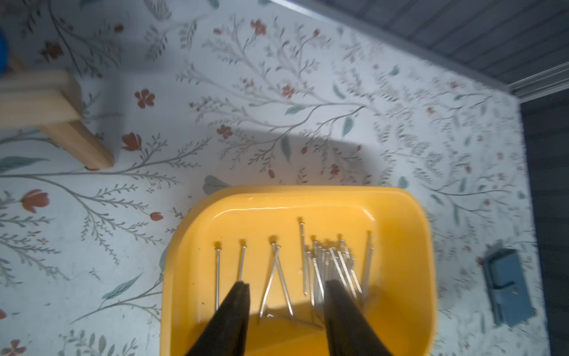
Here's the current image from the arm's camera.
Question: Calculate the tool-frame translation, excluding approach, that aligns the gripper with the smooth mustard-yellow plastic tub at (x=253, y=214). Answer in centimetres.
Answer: Go 3.1 centimetres to the left and 3.6 centimetres down.

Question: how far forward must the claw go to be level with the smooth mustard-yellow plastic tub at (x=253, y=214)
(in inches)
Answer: About 4.1 inches, forward only.

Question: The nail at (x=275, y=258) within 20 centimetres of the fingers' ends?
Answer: yep

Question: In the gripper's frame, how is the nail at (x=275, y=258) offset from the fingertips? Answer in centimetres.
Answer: The hand-frame displacement from the fingertips to the nail at (x=275, y=258) is 0.9 centimetres to the left, 7.5 centimetres down and 8.6 centimetres forward.

